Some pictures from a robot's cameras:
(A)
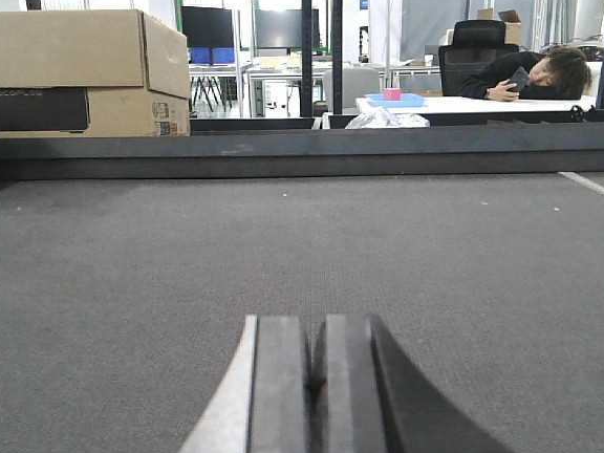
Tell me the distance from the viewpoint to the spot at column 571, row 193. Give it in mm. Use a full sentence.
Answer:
The camera depth at the spot at column 571, row 193 is 774 mm.
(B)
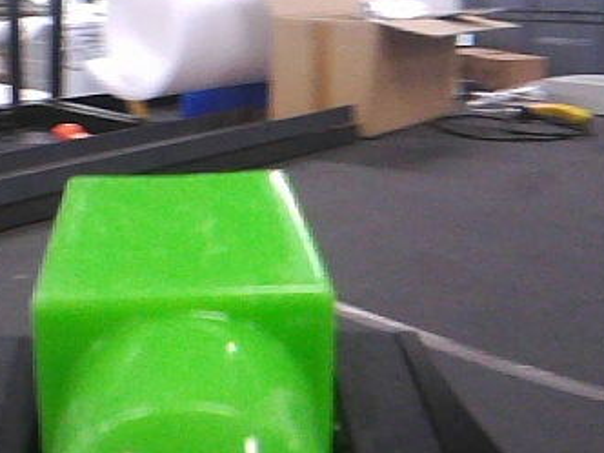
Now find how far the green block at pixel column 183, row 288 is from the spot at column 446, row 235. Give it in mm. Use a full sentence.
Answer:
Between the spot at column 446, row 235 and the green block at pixel column 183, row 288, the distance is 1178 mm.
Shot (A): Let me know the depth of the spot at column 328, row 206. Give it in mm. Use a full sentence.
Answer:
Seen from the camera, the spot at column 328, row 206 lies at a depth of 746 mm.
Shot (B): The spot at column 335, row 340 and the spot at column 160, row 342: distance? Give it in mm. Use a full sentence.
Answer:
A string stretched from the spot at column 335, row 340 to the spot at column 160, row 342 would measure 27 mm.
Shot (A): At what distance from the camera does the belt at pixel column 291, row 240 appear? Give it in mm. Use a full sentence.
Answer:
By my estimate, the belt at pixel column 291, row 240 is 624 mm from the camera.
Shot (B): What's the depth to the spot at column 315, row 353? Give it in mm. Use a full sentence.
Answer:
The camera sees the spot at column 315, row 353 at a depth of 101 mm.
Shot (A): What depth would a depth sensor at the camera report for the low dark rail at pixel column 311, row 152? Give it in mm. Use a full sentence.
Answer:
Seen from the camera, the low dark rail at pixel column 311, row 152 lies at a depth of 887 mm.
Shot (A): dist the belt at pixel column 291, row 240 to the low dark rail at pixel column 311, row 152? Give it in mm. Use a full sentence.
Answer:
The Euclidean distance from the belt at pixel column 291, row 240 to the low dark rail at pixel column 311, row 152 measures 301 mm.
